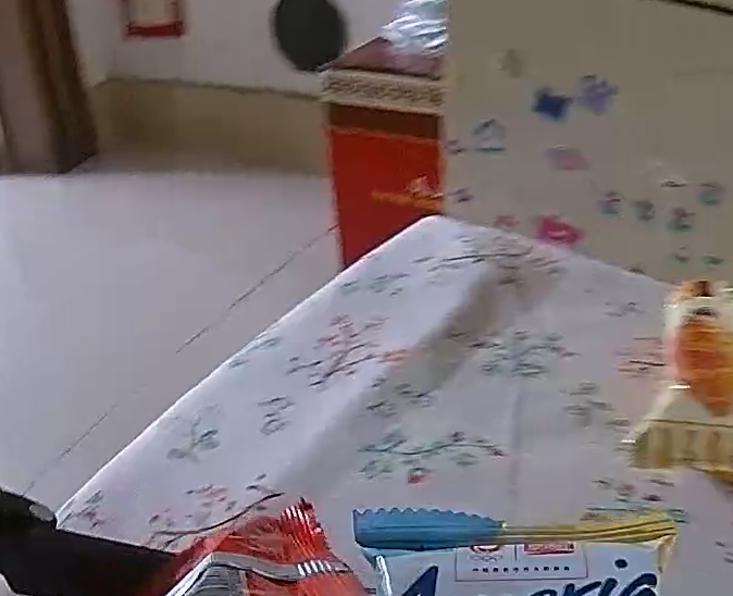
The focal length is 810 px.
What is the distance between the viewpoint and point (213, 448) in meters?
0.32

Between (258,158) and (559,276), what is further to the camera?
(258,158)

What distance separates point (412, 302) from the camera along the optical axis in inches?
15.58

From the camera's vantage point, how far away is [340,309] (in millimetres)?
399

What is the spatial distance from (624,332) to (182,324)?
63.3 centimetres

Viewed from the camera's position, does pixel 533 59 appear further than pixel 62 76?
No

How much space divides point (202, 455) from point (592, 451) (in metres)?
0.15

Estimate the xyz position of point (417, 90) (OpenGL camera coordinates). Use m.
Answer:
(0.036, 0.172, -0.655)

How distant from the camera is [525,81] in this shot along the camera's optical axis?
1.306ft

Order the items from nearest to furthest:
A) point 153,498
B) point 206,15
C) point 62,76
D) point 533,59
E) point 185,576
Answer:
point 185,576 < point 153,498 < point 533,59 < point 206,15 < point 62,76

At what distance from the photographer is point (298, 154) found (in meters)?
1.20

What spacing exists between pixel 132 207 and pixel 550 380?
97.0cm

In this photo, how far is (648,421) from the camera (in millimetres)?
274

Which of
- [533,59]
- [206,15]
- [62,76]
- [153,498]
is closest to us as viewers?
[153,498]

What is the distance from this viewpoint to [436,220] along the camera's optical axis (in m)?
0.47

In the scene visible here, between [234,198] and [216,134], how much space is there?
0.589 feet

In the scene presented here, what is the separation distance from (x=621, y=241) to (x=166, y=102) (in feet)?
3.49

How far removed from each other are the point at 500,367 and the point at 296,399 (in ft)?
0.29

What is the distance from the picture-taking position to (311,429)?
0.32 metres

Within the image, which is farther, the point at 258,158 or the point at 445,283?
the point at 258,158

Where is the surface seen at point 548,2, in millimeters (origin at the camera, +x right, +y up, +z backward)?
(80, 146, -368)

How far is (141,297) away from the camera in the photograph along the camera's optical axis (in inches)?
38.31

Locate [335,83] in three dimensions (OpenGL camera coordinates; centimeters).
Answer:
(-3.2, 18.8, -69.2)
